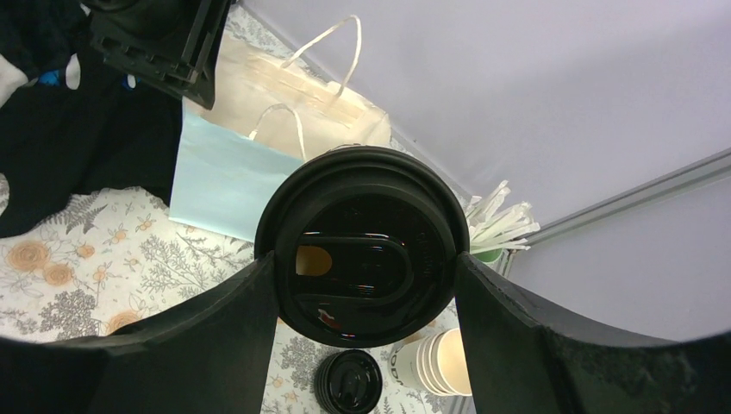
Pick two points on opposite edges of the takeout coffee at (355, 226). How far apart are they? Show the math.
True span ≈ 8.1 cm
Opposite edges: (325, 153), (401, 338)
Span in the image = √((401 − 325)² + (338 − 153)²) = 200 px
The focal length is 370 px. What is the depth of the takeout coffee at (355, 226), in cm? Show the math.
Depth = focal length × true span ÷ span in the image = 370 × 8.1 ÷ 200 = 15.0 cm
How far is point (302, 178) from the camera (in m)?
0.14
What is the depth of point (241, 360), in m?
0.09
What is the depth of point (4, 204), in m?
0.47
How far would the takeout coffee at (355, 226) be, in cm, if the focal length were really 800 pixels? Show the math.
Depth = focal length × true span ÷ span in the image = 800 × 8.1 ÷ 200 = 32.4 cm
